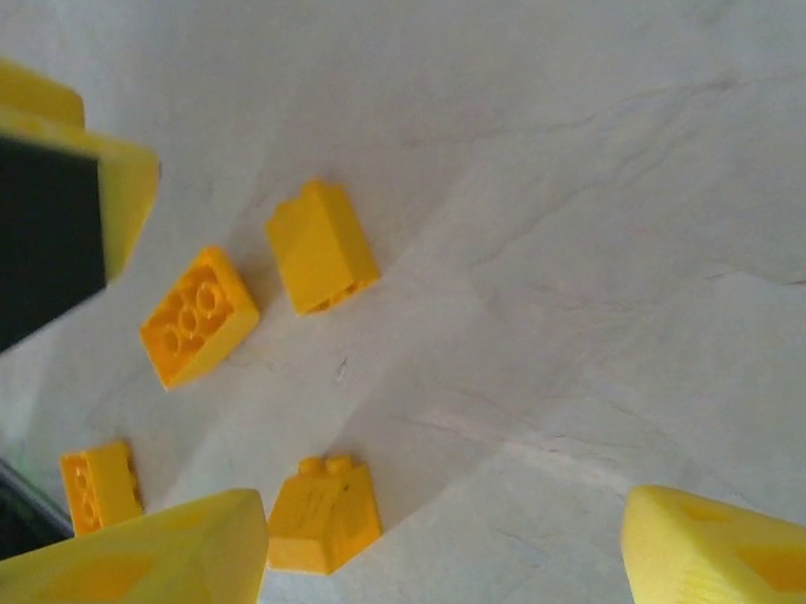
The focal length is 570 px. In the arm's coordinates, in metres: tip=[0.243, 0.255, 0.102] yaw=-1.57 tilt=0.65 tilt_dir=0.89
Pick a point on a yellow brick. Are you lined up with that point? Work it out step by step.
Yellow brick: at (317, 238)
Spot straight below the gripper: (593, 402)
Offset right in the image ≈ -0.093 m
Offset up in the image ≈ 0.051 m
Image right, in the arm's axes = (cos(yaw), sin(yaw)) = (cos(-1.57), sin(-1.57)) = (0.001, -1.000)
Image up, in the arm's axes = (-sin(yaw), cos(yaw)) = (1.000, 0.001)
Move = offset right * image right + offset up * image up = -0.093 * (0.001, -1.000) + 0.051 * (1.000, 0.001) = (0.051, 0.093) m
New position = tip + move = (0.243, 0.255) + (0.051, 0.093) = (0.294, 0.348) m
Distance to move = sqrt(0.051^2 + 0.093^2) = 0.106 m
Lined up (within 0.02 m)? 0.106 >= 0.02, so no
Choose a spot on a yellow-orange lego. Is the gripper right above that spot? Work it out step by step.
Yellow-orange lego: at (323, 521)
Spot straight below the gripper: (593, 402)
Offset right in the image ≈ -0.087 m
Offset up in the image ≈ -0.048 m
Image right, in the arm's axes = (cos(yaw), sin(yaw)) = (cos(-1.57), sin(-1.57)) = (0.001, -1.000)
Image up, in the arm's axes = (-sin(yaw), cos(yaw)) = (1.000, 0.001)
Move = offset right * image right + offset up * image up = -0.087 * (0.001, -1.000) + (-0.048) * (1.000, 0.001) = (-0.048, 0.087) m
New position = tip + move = (0.243, 0.255) + (-0.048, 0.087) = (0.195, 0.342) m
Distance to move = sqrt((-0.048)^2 + 0.087^2) = 0.099 m
Lined up (within 0.02 m)? 0.099 >= 0.02, so no
